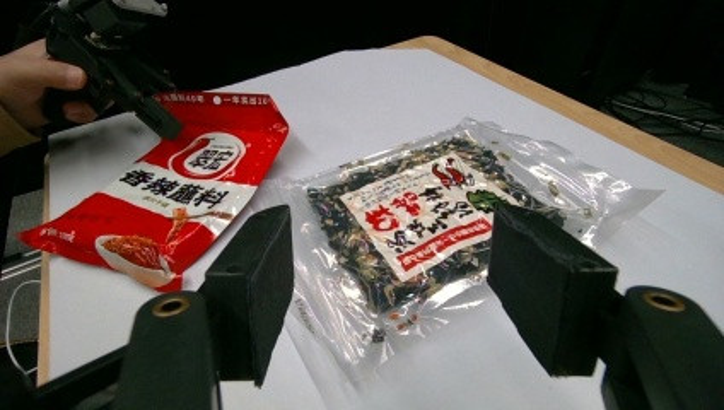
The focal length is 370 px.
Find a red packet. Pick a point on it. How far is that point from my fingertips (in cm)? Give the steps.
Where the fingertips would meet: at (390, 226), depth: about 11.2 cm
Red packet: at (142, 228), depth: about 29.1 cm
Forward = object depth - fingertip depth = 29.1 - 11.2 = 17.9 cm
Right of the fingertips: about -18.1 cm
Down from the fingertips: about 1.2 cm
Distance = sqrt(forward^2 + right^2 + down^2) = sqrt(17.9^2 + (-18.1)^2 + 1.2^2) = 25.5 cm
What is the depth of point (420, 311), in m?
0.237
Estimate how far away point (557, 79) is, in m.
1.457
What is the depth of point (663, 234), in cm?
28.7
